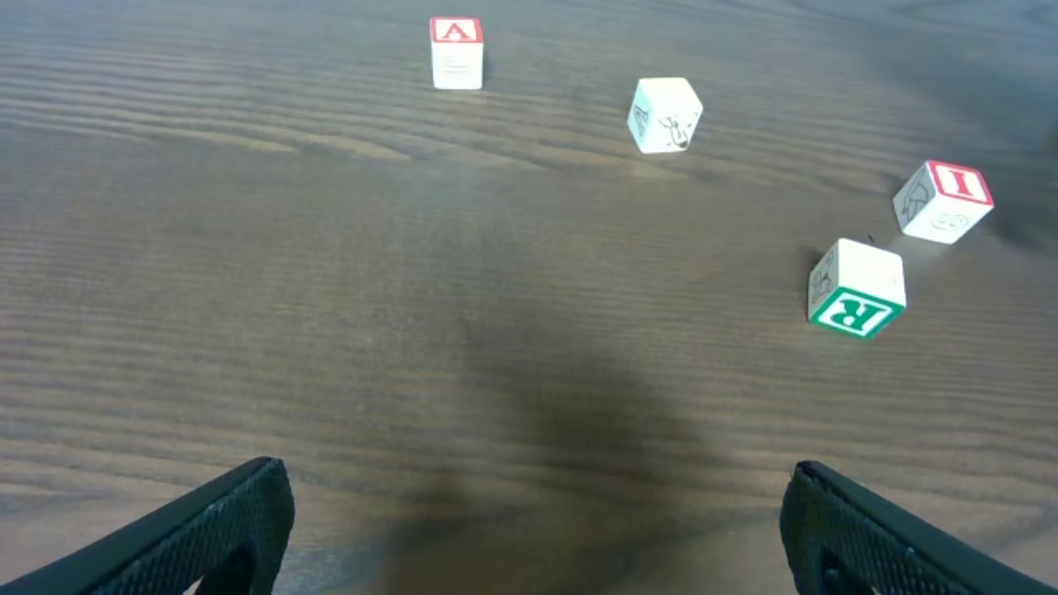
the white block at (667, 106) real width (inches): 1.6
